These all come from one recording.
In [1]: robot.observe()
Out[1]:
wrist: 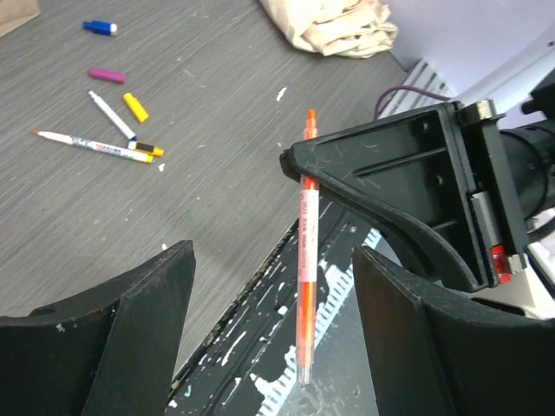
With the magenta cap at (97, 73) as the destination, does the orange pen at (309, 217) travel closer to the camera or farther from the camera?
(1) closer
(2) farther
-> 2
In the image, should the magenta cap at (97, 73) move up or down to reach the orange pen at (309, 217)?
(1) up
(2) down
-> 2
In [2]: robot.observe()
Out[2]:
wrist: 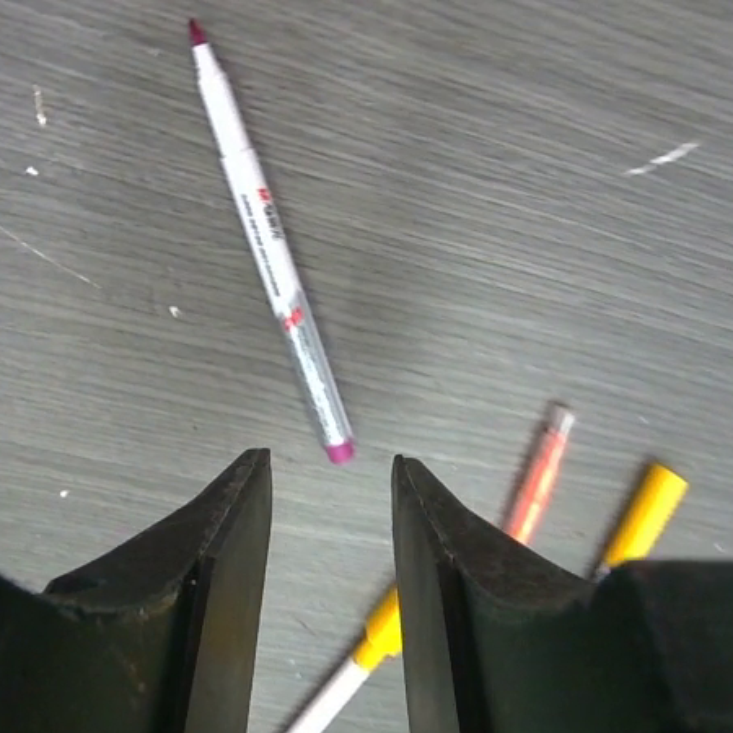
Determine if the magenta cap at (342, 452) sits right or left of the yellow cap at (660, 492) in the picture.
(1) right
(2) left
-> 2
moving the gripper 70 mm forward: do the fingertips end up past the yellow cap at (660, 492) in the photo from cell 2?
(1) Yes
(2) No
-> 1
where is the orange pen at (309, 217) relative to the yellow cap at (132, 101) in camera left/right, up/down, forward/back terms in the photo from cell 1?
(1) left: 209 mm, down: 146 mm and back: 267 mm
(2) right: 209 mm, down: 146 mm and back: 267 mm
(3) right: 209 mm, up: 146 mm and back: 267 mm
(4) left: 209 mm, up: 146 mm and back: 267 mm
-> 2
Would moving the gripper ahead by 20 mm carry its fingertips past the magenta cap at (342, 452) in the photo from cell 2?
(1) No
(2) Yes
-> 1
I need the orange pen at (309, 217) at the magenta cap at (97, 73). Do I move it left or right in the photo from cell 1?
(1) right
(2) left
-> 2
